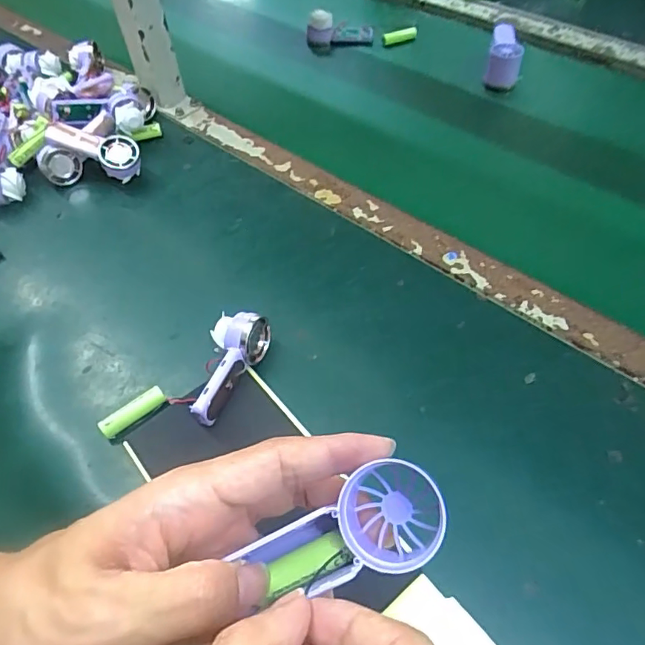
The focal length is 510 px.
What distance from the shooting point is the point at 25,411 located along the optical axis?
401 millimetres

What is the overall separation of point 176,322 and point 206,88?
1.671 ft

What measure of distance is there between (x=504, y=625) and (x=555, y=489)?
9.5 cm

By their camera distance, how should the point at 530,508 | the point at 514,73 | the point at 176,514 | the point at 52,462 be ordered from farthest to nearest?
the point at 514,73 → the point at 52,462 → the point at 530,508 → the point at 176,514

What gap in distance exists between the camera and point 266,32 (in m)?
0.815

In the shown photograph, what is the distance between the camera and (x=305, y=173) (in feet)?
1.840

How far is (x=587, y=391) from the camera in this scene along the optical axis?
39.0cm

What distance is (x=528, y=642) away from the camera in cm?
29.5

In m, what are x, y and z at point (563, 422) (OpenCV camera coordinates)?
(0.177, 0.073, 0.376)

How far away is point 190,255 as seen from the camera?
0.498 m

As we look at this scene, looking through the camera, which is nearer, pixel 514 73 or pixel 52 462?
pixel 52 462

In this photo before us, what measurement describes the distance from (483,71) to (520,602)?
602mm

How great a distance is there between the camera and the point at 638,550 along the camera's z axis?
32.3cm

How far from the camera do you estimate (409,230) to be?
501 mm

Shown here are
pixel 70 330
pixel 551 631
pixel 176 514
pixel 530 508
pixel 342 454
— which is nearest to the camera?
pixel 176 514

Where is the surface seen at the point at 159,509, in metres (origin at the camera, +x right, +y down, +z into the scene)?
(-0.061, 0.070, 0.191)

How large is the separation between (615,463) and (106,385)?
0.381 m

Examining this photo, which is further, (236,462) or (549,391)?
(549,391)

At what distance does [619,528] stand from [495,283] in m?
0.212

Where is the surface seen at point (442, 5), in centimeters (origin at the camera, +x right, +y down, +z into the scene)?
(18.3, -48.2, 78.0)

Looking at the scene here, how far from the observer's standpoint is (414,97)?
2.130 ft

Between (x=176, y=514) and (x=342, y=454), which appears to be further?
(x=342, y=454)

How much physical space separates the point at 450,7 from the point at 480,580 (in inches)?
30.89
